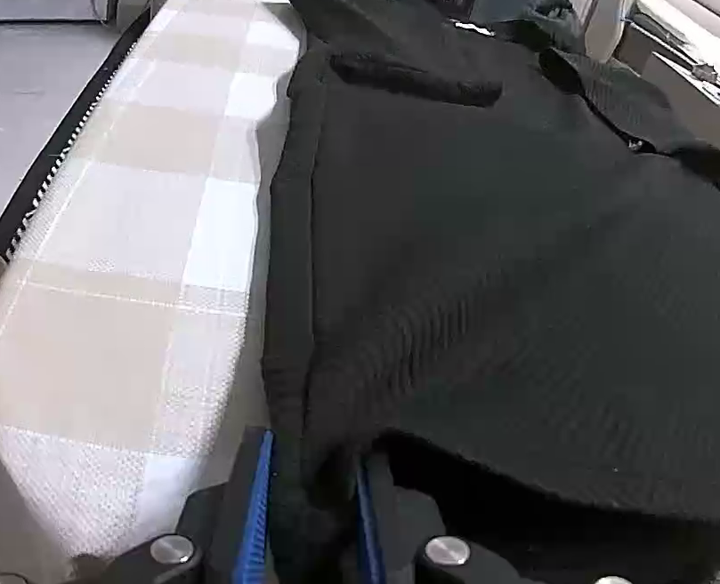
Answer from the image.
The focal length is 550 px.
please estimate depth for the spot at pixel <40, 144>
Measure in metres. about 1.269 m
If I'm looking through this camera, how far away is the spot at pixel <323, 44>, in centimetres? about 44.6 cm
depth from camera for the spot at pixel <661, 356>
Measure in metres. about 0.225 m
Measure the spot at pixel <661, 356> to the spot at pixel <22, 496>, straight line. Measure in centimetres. about 25.9 cm
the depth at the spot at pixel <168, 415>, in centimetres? about 17.1 cm
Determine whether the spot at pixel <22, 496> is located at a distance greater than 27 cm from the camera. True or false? false
